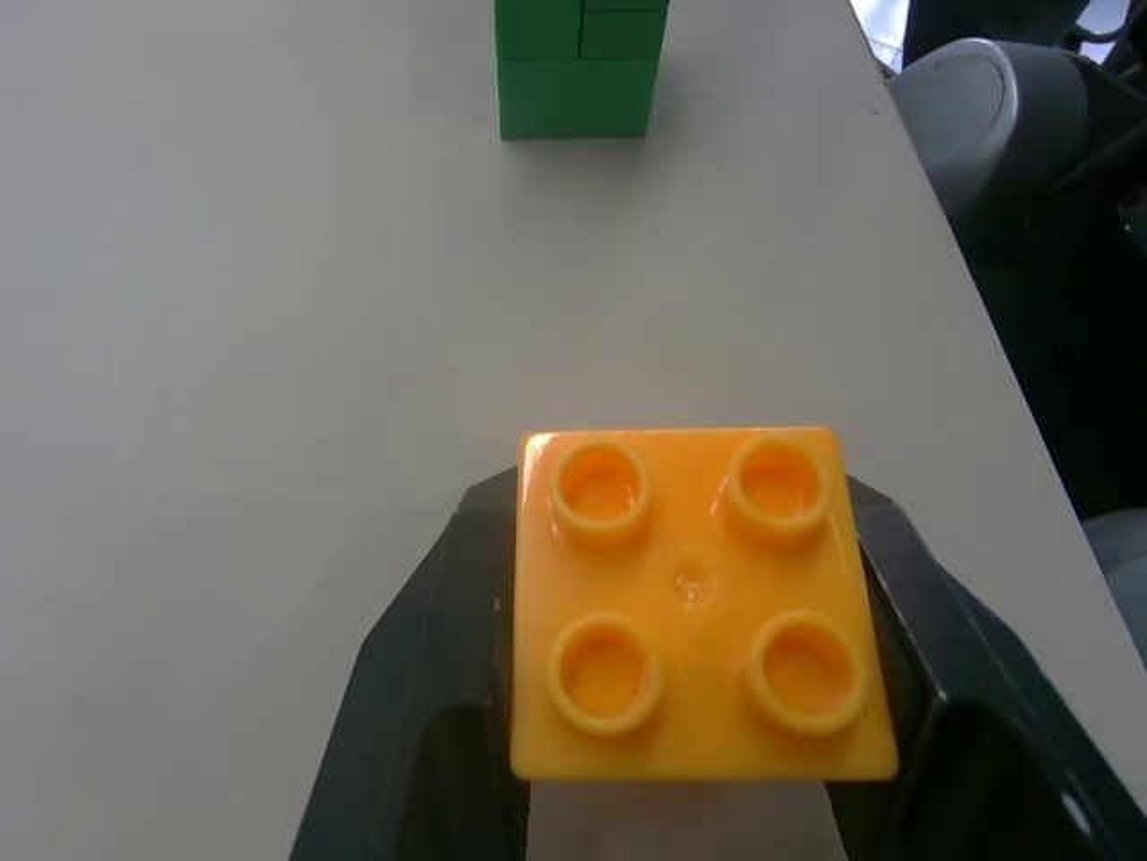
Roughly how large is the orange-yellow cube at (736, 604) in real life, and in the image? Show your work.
True span ≈ 3.4 cm
Endpoints: (515, 604), (868, 604)
Apparent span = 868 - 515 = 353 px
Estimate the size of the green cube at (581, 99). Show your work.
True span ≈ 3.1 cm
Endpoints: (500, 99), (651, 99)
Apparent span = 651 - 500 = 151 px
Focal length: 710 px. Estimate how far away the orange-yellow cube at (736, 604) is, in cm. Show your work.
Distance = focal length * true span / apparent span = 710 * 3.4 / 353 = 6.8 cm
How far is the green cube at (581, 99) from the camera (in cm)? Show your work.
Distance = focal length * true span / apparent span = 710 * 3.1 / 151 = 14.6 cm
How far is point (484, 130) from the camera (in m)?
0.154
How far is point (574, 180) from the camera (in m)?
0.148
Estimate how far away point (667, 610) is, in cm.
6.7
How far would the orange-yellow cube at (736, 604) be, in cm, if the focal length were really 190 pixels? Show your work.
Distance = focal length * true span / apparent span = 190 * 3.4 / 353 = 1.8 cm
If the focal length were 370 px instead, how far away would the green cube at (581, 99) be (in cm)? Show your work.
Distance = focal length * true span / apparent span = 370 * 3.1 / 151 = 7.6 cm
